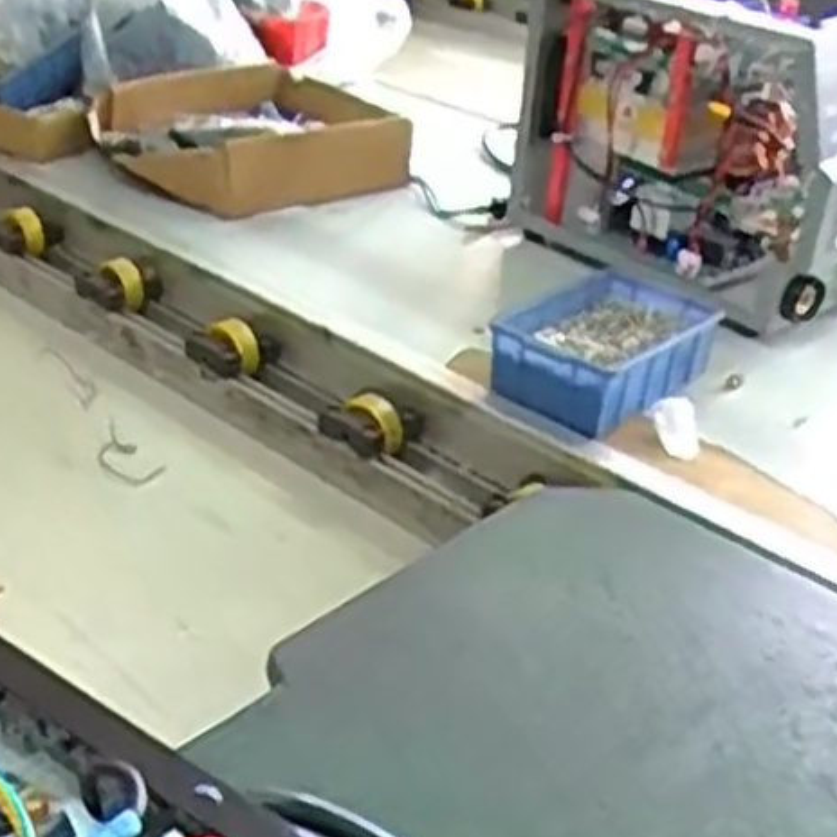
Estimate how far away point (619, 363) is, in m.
0.840
